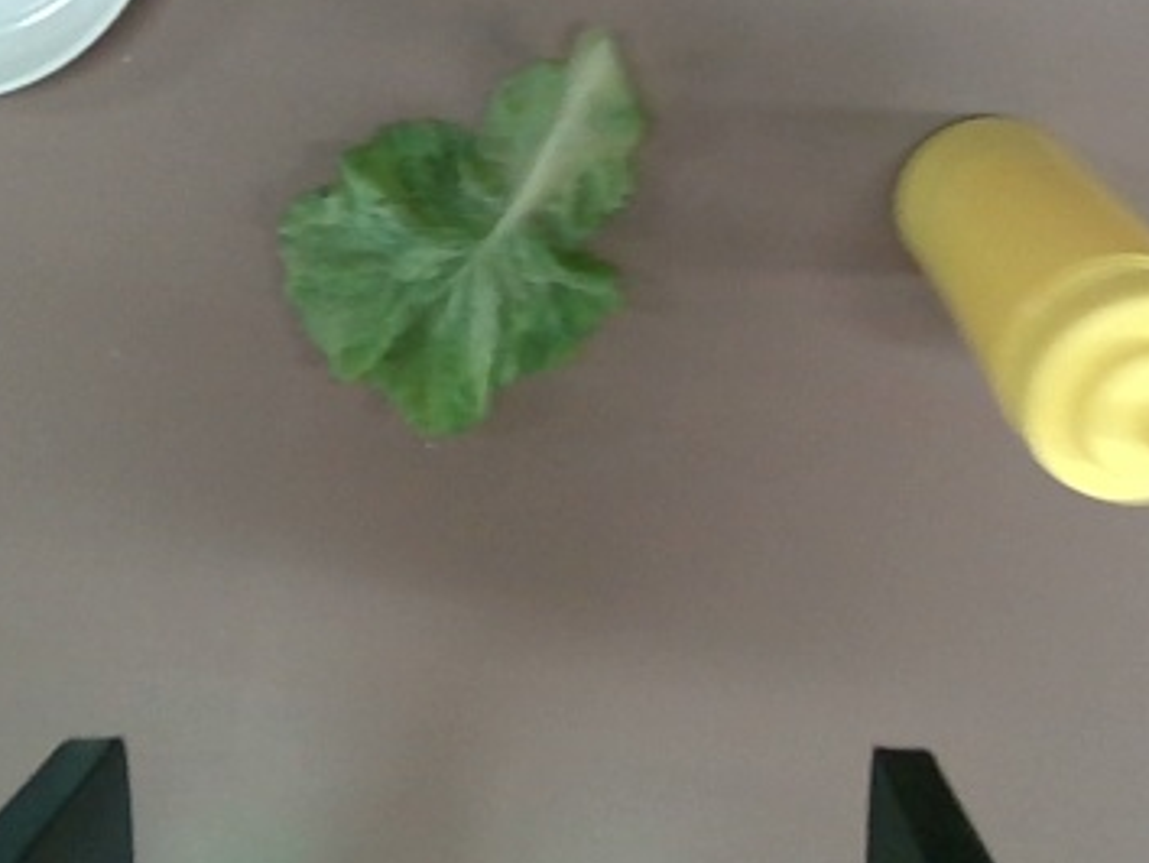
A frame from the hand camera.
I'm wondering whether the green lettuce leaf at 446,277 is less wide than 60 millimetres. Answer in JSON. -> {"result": false}
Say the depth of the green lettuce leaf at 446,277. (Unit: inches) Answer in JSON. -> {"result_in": 18.6}
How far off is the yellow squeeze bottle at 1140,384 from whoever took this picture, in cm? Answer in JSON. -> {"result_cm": 31.1}
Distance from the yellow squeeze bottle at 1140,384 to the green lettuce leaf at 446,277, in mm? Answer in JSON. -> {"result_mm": 253}
